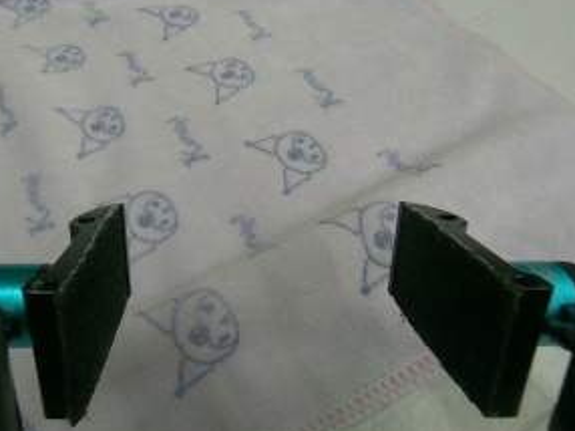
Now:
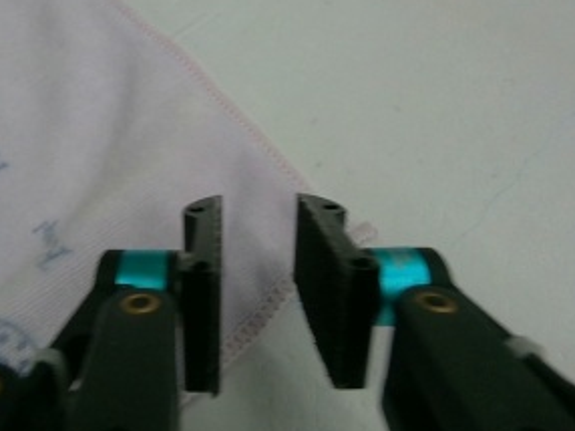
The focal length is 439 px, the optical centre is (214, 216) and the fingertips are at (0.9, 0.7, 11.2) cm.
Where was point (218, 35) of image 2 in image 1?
[509, 28]
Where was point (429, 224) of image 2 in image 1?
out of view
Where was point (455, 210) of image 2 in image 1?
out of view
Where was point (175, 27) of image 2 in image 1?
[465, 18]
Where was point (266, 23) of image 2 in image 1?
[552, 24]
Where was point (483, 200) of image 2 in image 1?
out of view
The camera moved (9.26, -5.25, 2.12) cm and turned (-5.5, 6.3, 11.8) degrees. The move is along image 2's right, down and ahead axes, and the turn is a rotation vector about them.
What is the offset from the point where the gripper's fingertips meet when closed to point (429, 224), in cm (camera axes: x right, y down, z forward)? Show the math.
Same point in image 1: out of view, so can't triangulate
Depth ≈ 13.6 cm
Right of the camera = (x − centre x) × depth / focal length = (429 − 214) × 13.6 / 439 = 6.7 cm
Down from the camera = (y − centre y) × depth / focal length = (224 − 216) × 13.6 / 439 = 0.2 cm
From the fingertips = (right, down, depth) − fingertips = (6.7, 0.2, 13.6) − (0.9, 0.7, 11.2) = (5.8, -0.5, 2.4) cm
If I closed now, would that point be between the fingertips? no
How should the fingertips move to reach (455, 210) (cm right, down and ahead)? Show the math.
Same point in image 1: out of view, so can't triangulate
Depth ≈ 13.8 cm
Right of the camera = (x − centre x) × depth / focal length = (455 − 214) × 13.8 / 439 = 7.6 cm
Down from the camera = (y − centre y) × depth / focal length = (210 − 216) × 13.8 / 439 = -0.2 cm
From the fingertips = (right, down, depth) − fingertips = (7.6, -0.2, 13.8) − (0.9, 0.7, 11.2) = (6.7, -0.9, 2.6) cm
If I closed now, would that point be between the fingertips? no
